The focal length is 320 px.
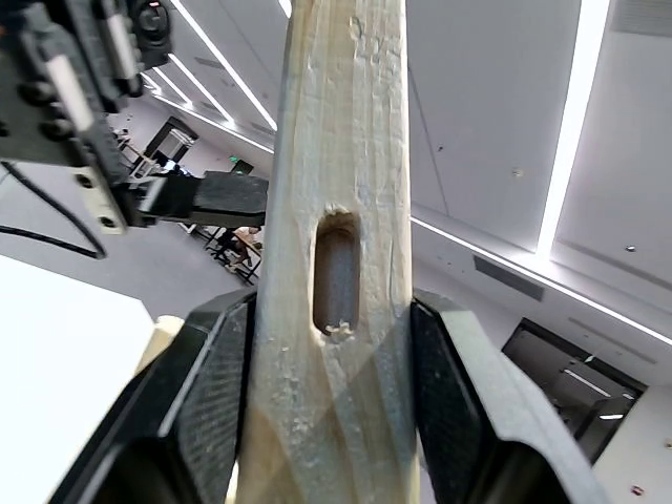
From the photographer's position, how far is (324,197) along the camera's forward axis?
8.6 centimetres

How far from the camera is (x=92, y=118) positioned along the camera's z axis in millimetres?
103

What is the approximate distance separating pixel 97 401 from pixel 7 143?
464 millimetres

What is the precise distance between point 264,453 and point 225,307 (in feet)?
0.11

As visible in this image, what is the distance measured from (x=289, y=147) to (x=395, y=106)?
0.04 m

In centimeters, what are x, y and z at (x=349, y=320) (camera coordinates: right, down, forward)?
(0.4, 1.3, 8.3)

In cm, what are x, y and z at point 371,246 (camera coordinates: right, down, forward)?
(1.0, -0.7, 8.5)

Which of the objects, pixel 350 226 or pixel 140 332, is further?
pixel 140 332

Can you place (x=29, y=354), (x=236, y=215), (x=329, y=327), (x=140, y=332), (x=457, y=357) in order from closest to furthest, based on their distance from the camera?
(x=457, y=357) < (x=329, y=327) < (x=236, y=215) < (x=29, y=354) < (x=140, y=332)

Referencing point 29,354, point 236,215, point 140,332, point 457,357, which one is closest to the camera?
point 457,357

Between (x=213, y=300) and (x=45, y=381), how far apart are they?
1.598ft

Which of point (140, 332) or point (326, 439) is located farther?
point (140, 332)

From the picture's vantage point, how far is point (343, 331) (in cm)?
8.0

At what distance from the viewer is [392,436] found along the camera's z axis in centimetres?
7.4

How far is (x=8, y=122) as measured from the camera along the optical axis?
8.5 centimetres

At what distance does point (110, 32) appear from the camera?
105 millimetres

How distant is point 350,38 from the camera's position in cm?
10.1

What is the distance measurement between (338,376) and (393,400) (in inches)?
0.55

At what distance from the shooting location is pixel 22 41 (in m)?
0.07

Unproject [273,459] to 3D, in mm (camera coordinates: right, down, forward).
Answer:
(-14, 43, 73)

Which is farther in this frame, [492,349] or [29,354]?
[29,354]

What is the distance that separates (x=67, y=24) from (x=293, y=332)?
110mm

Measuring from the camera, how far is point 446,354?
64 millimetres
